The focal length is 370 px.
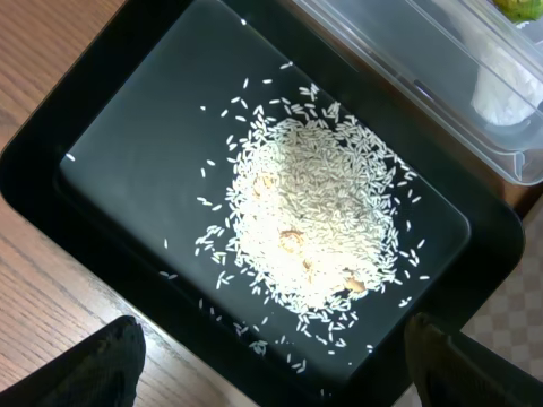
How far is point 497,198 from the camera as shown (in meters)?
0.217

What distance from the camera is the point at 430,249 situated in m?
0.253

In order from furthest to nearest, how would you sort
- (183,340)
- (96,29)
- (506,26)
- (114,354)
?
(96,29)
(183,340)
(506,26)
(114,354)

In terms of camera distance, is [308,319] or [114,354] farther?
[308,319]

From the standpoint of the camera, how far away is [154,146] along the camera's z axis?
244 millimetres

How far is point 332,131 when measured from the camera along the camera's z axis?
24.6 cm

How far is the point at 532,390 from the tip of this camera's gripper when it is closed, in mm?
57

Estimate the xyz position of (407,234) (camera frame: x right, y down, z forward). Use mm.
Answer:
(94, 21, 252)

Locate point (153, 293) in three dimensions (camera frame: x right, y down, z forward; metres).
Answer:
(-0.076, 0.058, 0.235)

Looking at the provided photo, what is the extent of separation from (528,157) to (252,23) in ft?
0.678

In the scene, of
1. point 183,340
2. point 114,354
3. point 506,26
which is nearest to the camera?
point 114,354

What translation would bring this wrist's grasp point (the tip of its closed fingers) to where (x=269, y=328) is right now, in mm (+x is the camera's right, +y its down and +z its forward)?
(0, 52, 158)

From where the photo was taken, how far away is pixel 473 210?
0.788 feet

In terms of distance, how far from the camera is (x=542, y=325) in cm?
25.9

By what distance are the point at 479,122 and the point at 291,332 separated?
0.190 metres

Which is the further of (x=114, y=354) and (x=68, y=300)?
(x=68, y=300)

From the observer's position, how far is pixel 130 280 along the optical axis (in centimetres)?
22.8

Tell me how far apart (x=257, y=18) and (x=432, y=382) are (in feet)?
0.737

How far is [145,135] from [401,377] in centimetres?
22.7

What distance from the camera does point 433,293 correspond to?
0.253 m

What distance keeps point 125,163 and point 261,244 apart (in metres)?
0.106

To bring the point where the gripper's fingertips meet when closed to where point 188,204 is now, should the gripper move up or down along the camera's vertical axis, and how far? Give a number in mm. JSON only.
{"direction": "up", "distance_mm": 33}

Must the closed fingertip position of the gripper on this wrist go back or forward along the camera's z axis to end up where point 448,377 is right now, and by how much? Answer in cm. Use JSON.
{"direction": "back", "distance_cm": 1.9}

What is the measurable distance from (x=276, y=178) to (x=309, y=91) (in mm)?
62

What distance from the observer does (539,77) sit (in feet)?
0.516

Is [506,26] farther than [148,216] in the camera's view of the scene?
No

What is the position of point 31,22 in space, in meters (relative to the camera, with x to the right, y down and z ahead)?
(-0.159, -0.120, 0.240)
